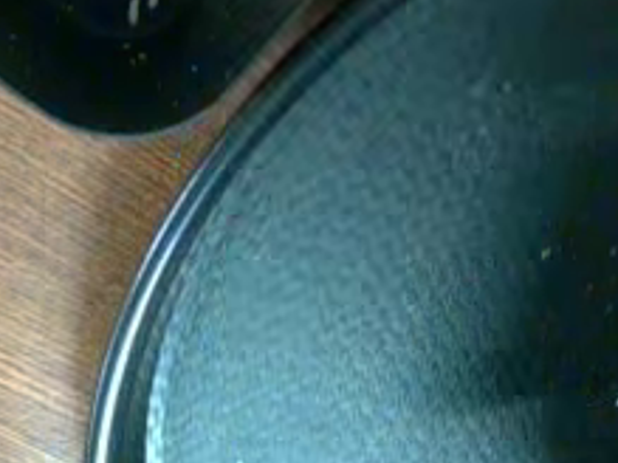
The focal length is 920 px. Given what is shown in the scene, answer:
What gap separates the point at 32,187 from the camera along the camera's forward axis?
0.710ft

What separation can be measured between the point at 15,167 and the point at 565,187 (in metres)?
0.136

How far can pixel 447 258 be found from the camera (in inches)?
9.44

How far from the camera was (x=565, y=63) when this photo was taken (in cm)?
22.0

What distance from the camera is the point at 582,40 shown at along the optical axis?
8.58 inches

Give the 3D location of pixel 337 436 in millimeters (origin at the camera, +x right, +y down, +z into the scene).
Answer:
(7, 55, 258)

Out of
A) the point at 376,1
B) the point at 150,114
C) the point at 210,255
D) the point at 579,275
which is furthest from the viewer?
the point at 579,275

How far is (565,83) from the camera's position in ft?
0.731

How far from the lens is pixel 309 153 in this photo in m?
0.217

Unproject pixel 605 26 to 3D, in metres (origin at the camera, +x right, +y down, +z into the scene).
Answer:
(0.069, -0.048, 0.217)

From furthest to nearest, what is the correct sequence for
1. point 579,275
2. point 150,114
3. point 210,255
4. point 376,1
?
point 579,275 → point 210,255 → point 376,1 → point 150,114

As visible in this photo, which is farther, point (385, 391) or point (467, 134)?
point (385, 391)

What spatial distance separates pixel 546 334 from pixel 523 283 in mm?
19

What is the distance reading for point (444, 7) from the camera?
20.6cm

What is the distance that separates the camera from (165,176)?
22.2cm

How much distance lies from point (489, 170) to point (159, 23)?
0.292 ft

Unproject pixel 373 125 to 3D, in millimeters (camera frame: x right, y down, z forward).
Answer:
(15, -25, 217)

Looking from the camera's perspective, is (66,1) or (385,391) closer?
(66,1)

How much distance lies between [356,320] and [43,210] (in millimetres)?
85

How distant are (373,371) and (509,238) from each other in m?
0.050

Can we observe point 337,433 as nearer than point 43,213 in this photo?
No

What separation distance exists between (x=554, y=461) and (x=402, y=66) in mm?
133

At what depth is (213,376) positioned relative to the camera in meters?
0.240
